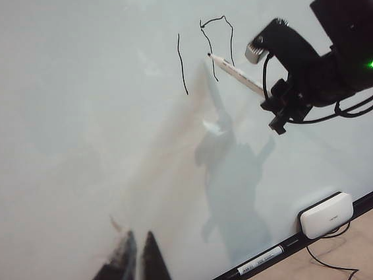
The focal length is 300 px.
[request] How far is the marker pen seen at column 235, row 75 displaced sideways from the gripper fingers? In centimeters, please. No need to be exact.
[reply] right 12 cm
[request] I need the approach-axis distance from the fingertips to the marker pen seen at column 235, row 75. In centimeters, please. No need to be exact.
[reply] 40 cm
